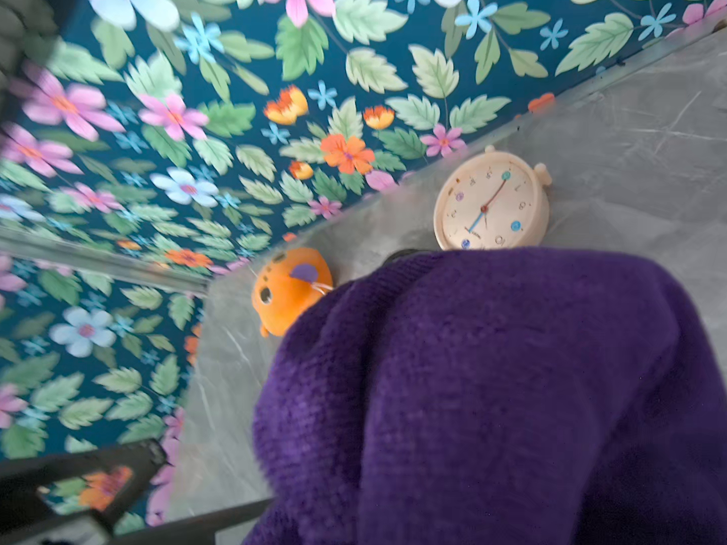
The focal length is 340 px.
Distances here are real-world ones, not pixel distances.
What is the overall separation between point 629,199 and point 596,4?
17.2cm

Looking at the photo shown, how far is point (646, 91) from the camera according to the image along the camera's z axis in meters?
0.30

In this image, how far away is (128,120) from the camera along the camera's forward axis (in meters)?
0.46

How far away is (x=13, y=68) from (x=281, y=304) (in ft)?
1.17

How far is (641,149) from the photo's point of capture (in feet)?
0.94

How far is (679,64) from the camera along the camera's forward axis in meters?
0.28

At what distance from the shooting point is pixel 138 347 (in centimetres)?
82.3

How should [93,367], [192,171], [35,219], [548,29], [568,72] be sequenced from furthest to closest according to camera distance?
[93,367], [35,219], [192,171], [568,72], [548,29]

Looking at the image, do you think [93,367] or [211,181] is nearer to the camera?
[211,181]

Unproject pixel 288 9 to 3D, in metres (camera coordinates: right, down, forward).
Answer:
(-0.067, -0.225, 0.310)

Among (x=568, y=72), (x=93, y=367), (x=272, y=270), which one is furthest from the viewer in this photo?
(x=93, y=367)

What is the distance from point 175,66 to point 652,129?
48.7cm

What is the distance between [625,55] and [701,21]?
6.6 cm

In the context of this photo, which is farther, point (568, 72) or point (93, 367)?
point (93, 367)

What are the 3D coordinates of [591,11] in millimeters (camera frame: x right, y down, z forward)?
(213, -229, 278)

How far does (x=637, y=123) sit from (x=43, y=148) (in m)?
0.73

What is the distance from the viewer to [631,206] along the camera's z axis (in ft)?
0.92

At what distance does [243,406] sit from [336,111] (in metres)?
0.48

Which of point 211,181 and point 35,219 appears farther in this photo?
point 35,219

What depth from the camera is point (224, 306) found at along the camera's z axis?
0.77 m

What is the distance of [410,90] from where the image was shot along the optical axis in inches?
14.74

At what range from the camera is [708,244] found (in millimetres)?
236

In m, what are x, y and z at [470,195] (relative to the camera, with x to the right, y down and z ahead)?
(0.125, -0.083, 0.372)
